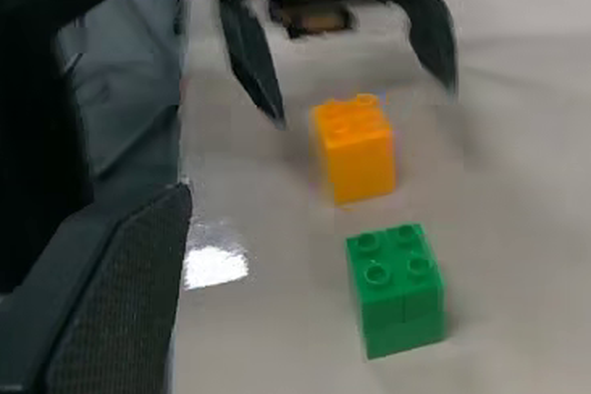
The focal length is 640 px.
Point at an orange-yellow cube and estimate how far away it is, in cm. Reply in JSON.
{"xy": [351, 129], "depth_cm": 28.7}
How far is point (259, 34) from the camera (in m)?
0.305
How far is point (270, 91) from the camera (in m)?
0.298
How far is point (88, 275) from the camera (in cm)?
6.7
